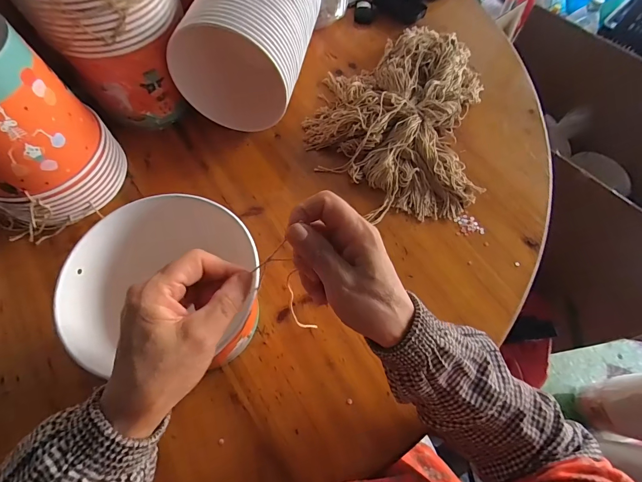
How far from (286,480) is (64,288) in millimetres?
274

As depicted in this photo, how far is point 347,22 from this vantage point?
0.656 metres

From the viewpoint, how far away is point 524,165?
0.521 m

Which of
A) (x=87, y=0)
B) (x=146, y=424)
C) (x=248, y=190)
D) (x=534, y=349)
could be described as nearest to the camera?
(x=146, y=424)

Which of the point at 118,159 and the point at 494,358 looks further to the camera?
the point at 118,159

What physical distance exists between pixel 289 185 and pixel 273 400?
0.282 meters

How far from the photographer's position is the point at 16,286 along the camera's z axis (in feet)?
1.324

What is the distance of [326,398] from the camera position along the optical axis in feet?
1.201

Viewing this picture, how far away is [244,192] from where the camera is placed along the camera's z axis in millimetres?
476

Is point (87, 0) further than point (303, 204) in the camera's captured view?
Yes

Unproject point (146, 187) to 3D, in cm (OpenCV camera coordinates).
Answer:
(-25.0, -7.7, 47.4)

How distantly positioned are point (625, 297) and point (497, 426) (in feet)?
2.420

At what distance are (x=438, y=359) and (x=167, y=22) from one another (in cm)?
49.7

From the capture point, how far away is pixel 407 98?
51.5 cm

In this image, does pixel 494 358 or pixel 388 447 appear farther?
pixel 388 447

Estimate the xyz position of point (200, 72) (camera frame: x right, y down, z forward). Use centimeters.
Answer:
(-16.7, -23.3, 45.9)

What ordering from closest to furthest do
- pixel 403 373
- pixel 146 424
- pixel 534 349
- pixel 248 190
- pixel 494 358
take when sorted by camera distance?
1. pixel 146 424
2. pixel 403 373
3. pixel 494 358
4. pixel 248 190
5. pixel 534 349

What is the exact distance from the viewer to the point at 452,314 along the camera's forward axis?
1.374 feet

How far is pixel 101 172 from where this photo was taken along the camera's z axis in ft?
1.439

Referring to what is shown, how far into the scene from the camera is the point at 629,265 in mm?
703

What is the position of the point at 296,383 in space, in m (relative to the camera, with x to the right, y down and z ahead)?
(-0.027, 0.159, 0.372)

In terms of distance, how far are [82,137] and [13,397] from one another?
0.971 feet

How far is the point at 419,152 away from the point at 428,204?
0.080 meters
